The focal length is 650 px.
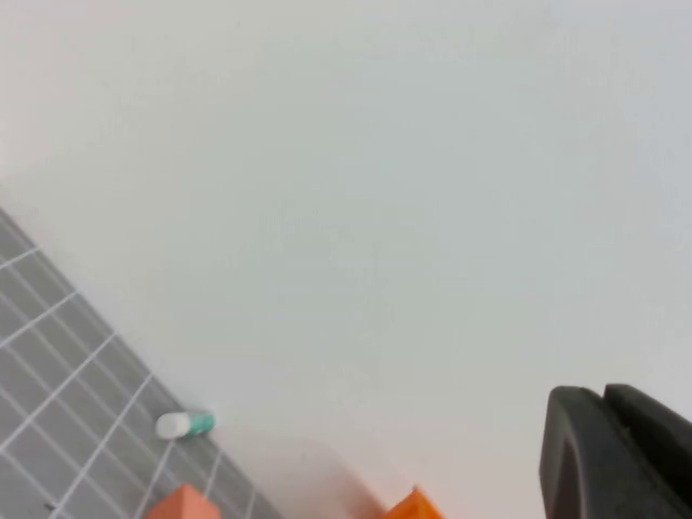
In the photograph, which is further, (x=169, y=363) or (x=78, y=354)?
(x=169, y=363)

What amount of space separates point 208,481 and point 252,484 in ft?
0.259

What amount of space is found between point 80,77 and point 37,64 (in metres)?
0.041

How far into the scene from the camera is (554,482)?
110 mm

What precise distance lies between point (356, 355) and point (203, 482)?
0.182m

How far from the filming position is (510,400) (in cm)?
63.7

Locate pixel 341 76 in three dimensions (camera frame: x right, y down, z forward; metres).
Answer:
(-0.001, -0.171, 0.581)

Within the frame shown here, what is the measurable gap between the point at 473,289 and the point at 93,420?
1.139ft

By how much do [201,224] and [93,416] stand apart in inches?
7.90

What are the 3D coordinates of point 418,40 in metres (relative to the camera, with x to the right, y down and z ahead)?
(0.067, -0.198, 0.570)

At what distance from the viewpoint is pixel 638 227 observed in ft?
1.958

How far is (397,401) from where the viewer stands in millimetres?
645

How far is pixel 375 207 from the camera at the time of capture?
605 millimetres

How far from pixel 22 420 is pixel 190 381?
22.1 centimetres

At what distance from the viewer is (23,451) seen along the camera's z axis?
421 millimetres

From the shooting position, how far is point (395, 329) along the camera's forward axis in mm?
631

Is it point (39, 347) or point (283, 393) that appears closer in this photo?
point (39, 347)

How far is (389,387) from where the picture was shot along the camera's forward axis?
643 mm

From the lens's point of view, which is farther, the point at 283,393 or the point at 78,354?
the point at 283,393

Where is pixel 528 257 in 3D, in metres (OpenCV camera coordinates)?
(0.172, -0.010, 0.604)

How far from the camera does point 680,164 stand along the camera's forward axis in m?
0.583
